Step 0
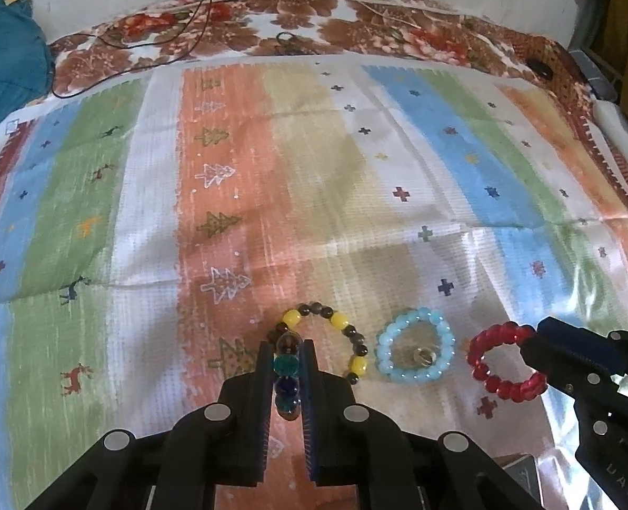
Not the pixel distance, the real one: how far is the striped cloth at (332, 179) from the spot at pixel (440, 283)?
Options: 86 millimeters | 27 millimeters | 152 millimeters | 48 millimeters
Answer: 152 millimeters
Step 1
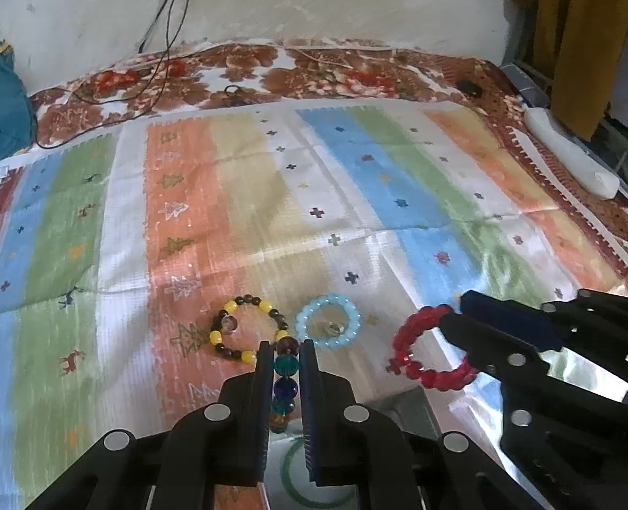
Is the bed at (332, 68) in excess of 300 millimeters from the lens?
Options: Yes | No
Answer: Yes
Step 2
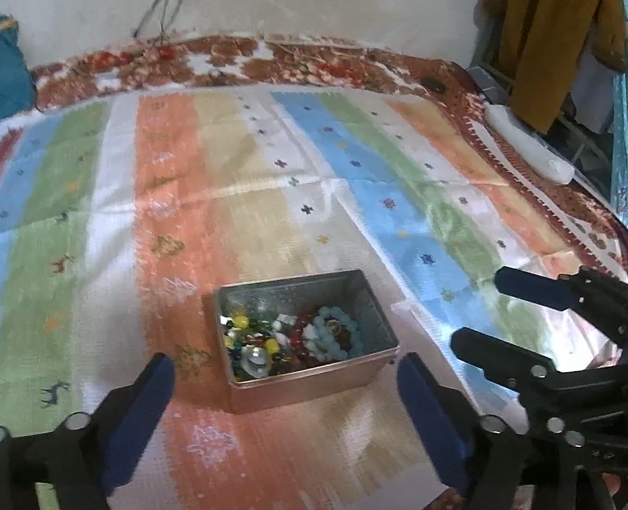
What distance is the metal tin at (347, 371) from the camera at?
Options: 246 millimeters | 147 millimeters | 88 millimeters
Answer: 246 millimeters
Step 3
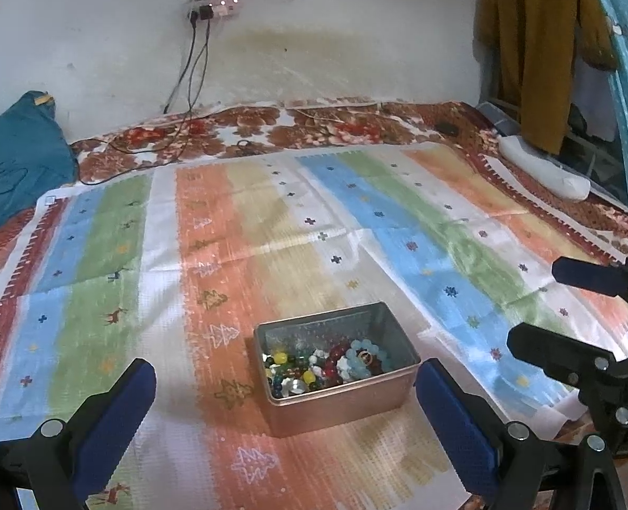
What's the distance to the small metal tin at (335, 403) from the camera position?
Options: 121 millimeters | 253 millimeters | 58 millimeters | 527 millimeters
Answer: 253 millimeters
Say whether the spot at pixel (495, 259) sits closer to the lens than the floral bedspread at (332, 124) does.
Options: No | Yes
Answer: Yes
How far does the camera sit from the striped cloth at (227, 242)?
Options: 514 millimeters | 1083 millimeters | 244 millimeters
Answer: 514 millimeters
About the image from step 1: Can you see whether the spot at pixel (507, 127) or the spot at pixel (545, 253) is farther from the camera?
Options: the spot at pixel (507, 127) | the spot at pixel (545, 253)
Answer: the spot at pixel (507, 127)
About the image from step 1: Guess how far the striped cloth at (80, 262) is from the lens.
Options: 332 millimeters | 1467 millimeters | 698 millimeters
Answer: 332 millimeters
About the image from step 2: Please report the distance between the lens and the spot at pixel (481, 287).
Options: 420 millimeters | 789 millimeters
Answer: 420 millimeters
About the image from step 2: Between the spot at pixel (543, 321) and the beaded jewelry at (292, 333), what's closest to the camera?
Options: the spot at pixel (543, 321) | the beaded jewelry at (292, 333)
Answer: the beaded jewelry at (292, 333)
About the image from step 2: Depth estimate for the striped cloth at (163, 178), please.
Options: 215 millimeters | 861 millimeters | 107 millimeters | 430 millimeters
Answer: 430 millimeters
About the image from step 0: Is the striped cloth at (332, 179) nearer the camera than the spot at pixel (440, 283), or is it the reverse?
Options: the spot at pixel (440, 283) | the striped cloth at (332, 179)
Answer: the spot at pixel (440, 283)
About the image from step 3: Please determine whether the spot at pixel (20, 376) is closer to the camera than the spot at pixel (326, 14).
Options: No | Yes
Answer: Yes
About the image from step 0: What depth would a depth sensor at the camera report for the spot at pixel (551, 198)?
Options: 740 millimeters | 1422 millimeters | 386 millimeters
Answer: 386 millimeters
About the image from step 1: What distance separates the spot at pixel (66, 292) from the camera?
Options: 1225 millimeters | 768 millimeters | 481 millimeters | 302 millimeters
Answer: 302 millimeters
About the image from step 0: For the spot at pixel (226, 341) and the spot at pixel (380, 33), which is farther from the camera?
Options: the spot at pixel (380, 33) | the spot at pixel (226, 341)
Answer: the spot at pixel (380, 33)
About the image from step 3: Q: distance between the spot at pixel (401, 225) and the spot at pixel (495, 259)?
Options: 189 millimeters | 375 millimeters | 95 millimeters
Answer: 189 millimeters
